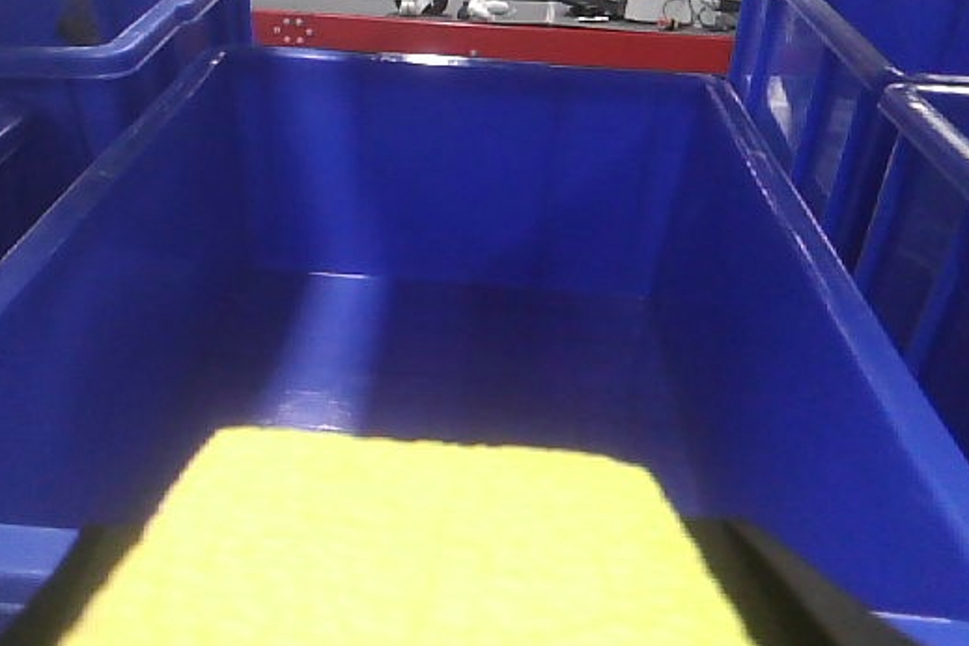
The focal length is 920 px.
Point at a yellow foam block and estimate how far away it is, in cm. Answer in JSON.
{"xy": [348, 624], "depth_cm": 7.4}
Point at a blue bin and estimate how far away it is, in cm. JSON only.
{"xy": [256, 262], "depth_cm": 71.4}
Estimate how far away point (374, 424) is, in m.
0.559
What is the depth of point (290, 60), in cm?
64.2
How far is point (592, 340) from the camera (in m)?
0.647
